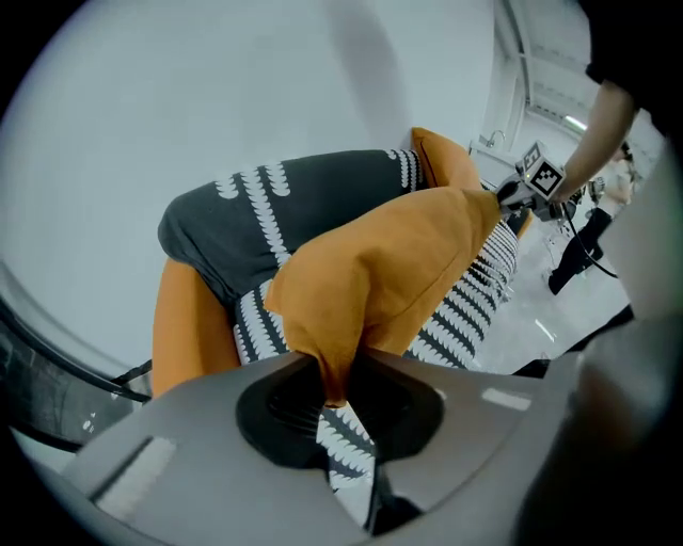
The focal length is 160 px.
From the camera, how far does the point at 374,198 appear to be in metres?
0.56

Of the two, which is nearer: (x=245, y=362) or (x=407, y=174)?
(x=245, y=362)

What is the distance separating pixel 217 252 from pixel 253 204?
5.98 inches

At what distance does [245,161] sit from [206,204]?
0.491 feet

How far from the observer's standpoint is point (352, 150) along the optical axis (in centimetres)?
47.4

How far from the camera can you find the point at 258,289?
0.42 m

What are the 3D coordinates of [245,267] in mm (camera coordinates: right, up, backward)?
(-253, 12, -404)

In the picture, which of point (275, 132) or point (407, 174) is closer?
point (275, 132)

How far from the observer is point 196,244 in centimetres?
31.3

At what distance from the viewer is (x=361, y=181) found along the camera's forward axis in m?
0.51

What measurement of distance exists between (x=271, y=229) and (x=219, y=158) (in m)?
0.23

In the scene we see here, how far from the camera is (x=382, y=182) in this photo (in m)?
0.55

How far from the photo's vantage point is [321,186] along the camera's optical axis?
44.1cm

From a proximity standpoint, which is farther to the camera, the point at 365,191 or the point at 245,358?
the point at 365,191

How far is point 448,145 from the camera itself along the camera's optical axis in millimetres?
522

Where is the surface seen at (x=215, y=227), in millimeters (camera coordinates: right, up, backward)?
(-298, 106, -326)

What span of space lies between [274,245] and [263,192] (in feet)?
0.48
